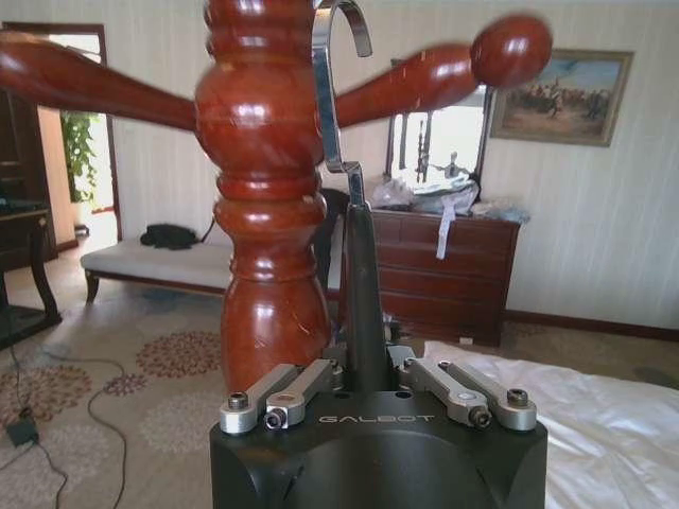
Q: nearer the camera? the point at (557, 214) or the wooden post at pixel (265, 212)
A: The wooden post at pixel (265, 212)
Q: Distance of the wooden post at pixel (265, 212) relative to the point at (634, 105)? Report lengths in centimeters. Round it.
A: About 347 centimeters
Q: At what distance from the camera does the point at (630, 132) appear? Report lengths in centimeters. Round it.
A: About 289 centimeters
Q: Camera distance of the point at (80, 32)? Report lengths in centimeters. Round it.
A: About 346 centimeters
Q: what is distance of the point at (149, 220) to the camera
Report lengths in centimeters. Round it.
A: About 379 centimeters
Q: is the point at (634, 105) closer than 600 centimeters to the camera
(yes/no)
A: Yes
